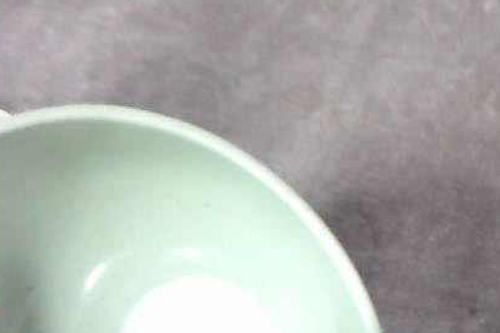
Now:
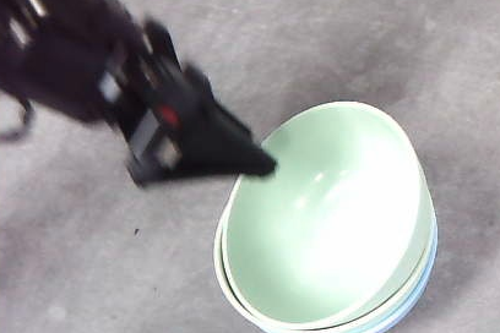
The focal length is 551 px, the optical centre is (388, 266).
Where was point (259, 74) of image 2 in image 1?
[106, 84]
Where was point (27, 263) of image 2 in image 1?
out of view
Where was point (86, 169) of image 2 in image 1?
out of view
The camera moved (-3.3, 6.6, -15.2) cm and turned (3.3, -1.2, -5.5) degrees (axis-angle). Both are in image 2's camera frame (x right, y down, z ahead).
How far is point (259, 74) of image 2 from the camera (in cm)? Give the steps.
Same point in image 1: (106, 84)
Lens distortion: small
Corrected for the turn = (106, 84) rotated by (-3.3, 1.2, 5.5) degrees = (142, 95)
Parallax in x = 142 - 259 = -117 px
Pixels from centre = 142 - 388 = -246 px
Depth = (focal length * move right - pixels from centre * move ahead) / parallax = (551 * (-3.3) - (-246) * (-15.2)) / (-117) = (-1818.3 - 3739.2) / (-117) = -5557.5 / (-117) = 47.5 cm
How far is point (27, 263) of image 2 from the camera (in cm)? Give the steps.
Same point in image 1: out of view, so can't triangulate
Depth by eye ≈ 45.2 cm
